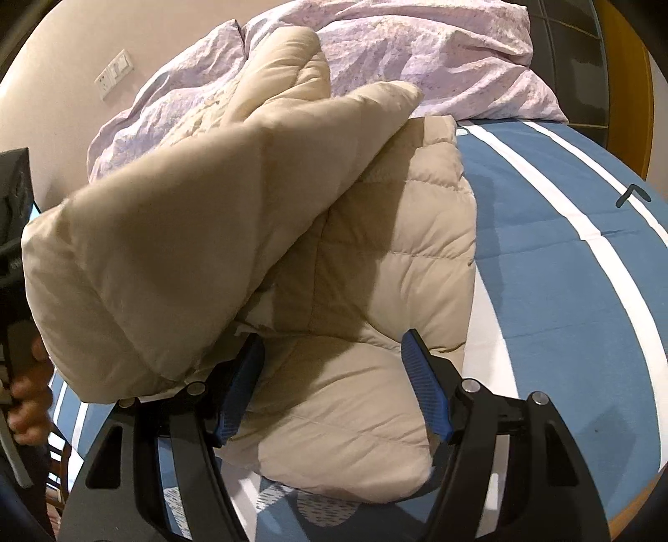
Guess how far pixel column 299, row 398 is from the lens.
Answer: About 0.098m.
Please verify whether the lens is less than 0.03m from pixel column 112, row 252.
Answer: No.
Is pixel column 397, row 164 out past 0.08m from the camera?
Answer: Yes.
